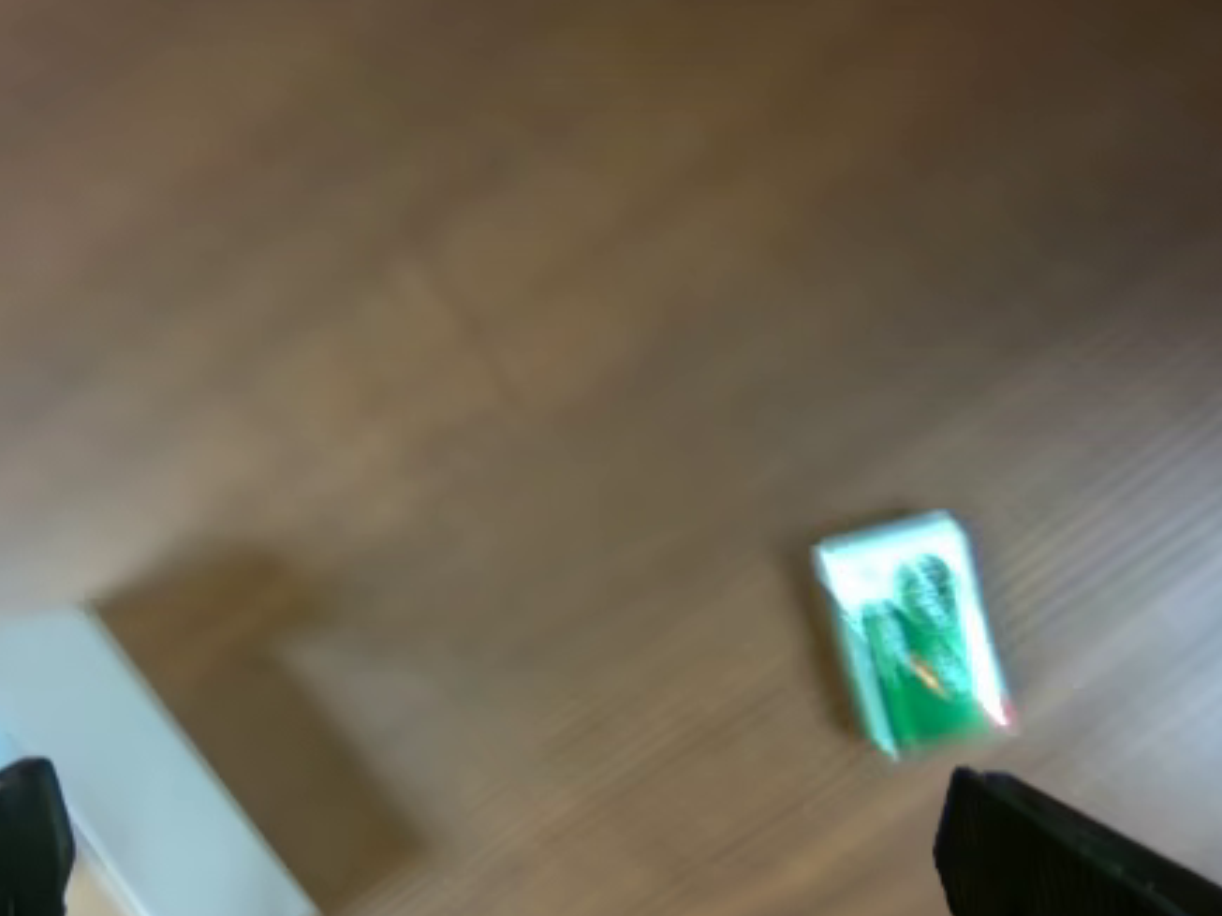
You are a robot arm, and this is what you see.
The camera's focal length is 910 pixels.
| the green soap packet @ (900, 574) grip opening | 6 cm |
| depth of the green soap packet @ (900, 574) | 39 cm |
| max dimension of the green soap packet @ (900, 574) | 9 cm |
